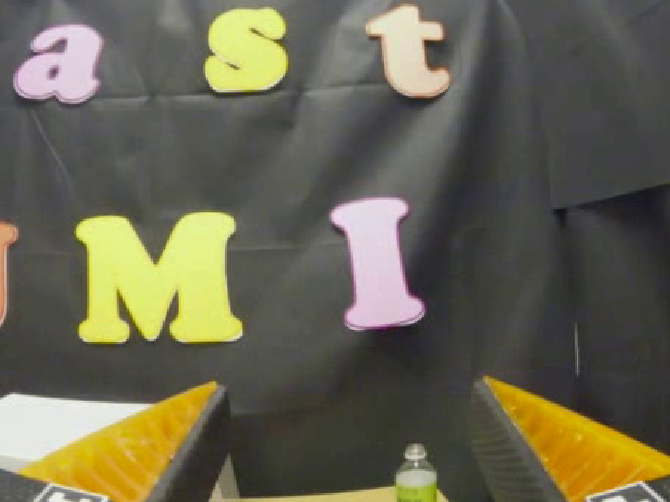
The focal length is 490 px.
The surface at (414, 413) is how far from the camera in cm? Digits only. 94.8
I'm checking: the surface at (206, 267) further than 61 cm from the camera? yes
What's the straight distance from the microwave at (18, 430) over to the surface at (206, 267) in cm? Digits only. 53.1
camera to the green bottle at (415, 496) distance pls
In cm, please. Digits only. 59.3
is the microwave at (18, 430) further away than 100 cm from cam no
